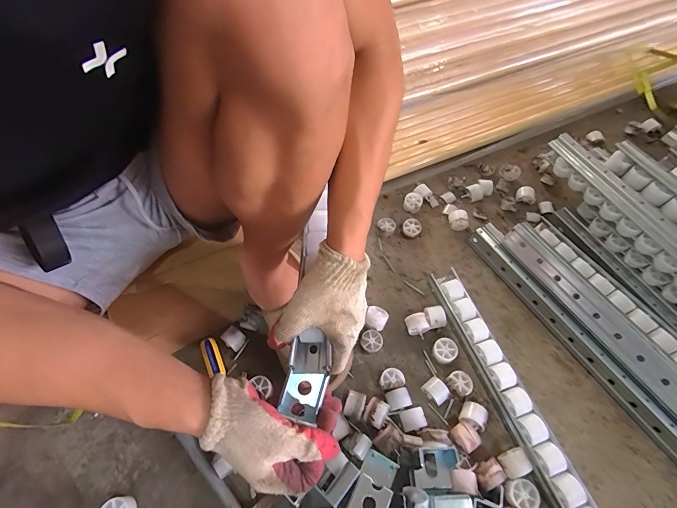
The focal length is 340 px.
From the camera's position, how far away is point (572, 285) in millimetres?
522

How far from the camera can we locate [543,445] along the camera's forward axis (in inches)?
17.15

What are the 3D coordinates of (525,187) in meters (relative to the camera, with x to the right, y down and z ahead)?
(0.389, -0.138, 0.704)

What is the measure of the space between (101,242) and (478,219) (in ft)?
2.094

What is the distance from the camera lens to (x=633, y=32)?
1024mm

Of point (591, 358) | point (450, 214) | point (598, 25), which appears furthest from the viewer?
point (598, 25)

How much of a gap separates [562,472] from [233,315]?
0.502 meters

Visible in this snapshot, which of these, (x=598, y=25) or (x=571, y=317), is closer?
(x=571, y=317)

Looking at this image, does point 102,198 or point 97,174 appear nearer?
point 97,174

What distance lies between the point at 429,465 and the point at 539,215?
0.505 meters

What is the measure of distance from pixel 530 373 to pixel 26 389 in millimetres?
604

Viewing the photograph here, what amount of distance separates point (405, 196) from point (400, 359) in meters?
0.334

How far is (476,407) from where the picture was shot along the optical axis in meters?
0.473

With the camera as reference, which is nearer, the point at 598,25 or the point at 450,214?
the point at 450,214

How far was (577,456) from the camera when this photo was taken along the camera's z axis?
18.28 inches

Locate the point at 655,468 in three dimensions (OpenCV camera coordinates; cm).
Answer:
(42.8, 29.1, 45.7)

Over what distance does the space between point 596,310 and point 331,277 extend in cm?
43.1

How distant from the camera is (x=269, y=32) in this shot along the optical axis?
0.194m

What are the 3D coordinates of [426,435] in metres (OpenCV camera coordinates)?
(0.119, 0.246, 0.457)

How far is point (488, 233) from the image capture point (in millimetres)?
607

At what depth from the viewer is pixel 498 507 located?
0.400 metres

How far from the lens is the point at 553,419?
1.607 feet

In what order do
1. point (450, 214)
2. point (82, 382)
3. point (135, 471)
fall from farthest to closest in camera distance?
point (450, 214) → point (135, 471) → point (82, 382)
